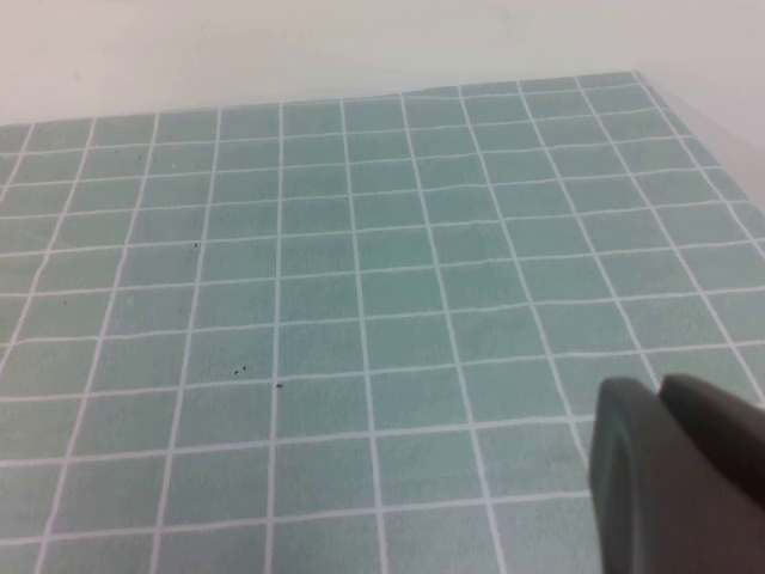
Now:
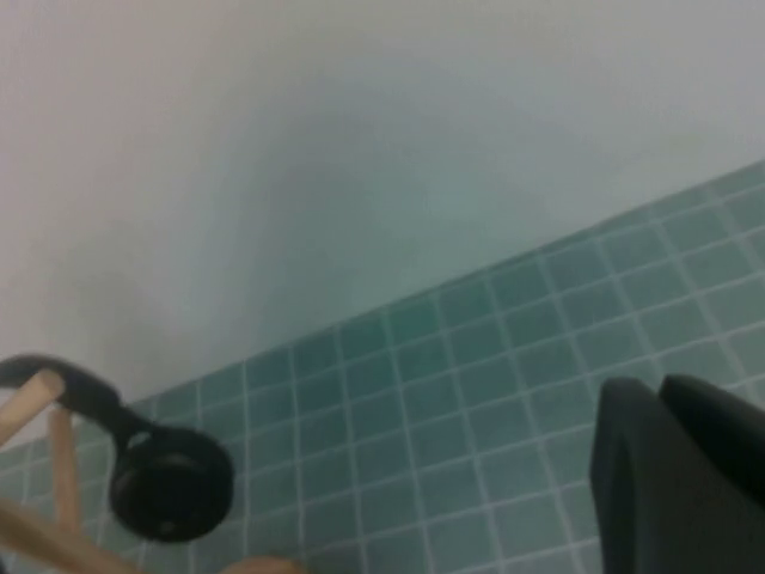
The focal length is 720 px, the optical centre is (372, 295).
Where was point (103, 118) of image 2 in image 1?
out of view
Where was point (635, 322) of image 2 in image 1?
[404, 166]
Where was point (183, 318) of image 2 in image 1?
out of view
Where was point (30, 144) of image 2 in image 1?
out of view
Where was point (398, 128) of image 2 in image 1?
out of view
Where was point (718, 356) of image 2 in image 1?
[473, 200]
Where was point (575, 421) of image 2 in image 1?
[316, 228]
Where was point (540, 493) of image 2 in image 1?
[256, 278]
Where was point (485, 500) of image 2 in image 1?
[192, 277]
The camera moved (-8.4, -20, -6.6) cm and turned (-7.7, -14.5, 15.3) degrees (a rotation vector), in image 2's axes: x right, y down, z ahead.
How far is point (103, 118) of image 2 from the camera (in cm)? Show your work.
In image 1: out of view, so can't triangulate
Estimated depth: about 48.6 cm
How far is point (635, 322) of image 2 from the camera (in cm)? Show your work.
In image 1: (404, 166)
Lens distortion: small
Corrected for the turn = (404, 166) rotated by (7.7, 14.5, -15.3) degrees = (543, 27)
Parallax in y = 27 - 322 = -295 px
Pixels from centre = 27 - 295 = -268 px
Depth = (focal length * move down - pixels from centre * move ahead) / parallax = (720 * (-20) - (-268) * (-6.6)) / (-295) = (-14400 - 1768.8) / (-295) = -16168.8 / (-295) = 54.8 cm
